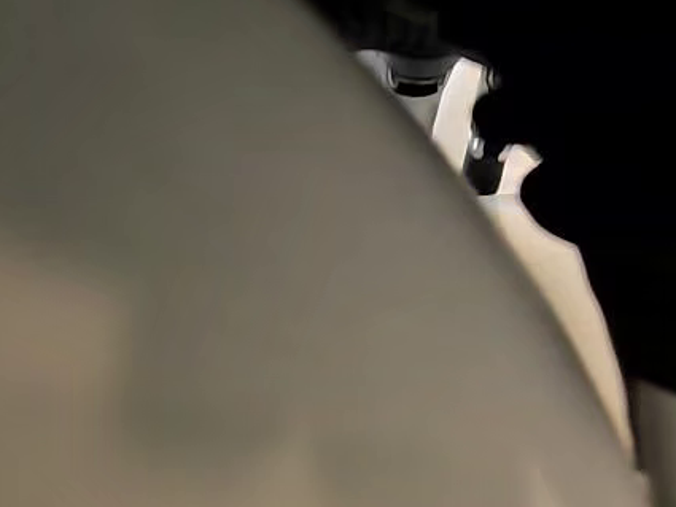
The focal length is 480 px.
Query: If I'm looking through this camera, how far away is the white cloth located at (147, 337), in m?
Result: 0.059
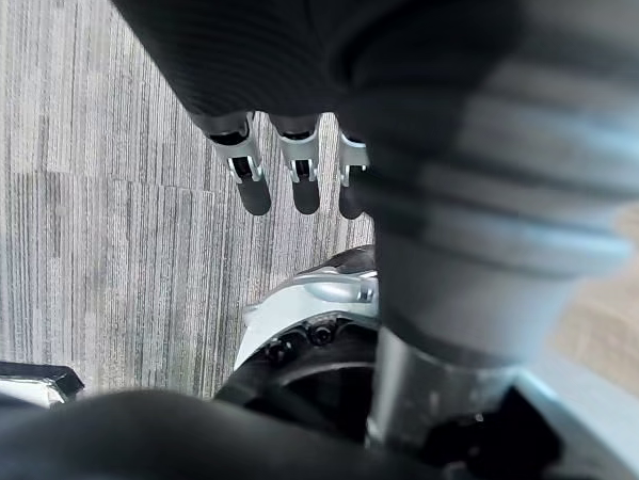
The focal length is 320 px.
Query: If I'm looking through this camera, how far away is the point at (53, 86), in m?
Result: 0.538
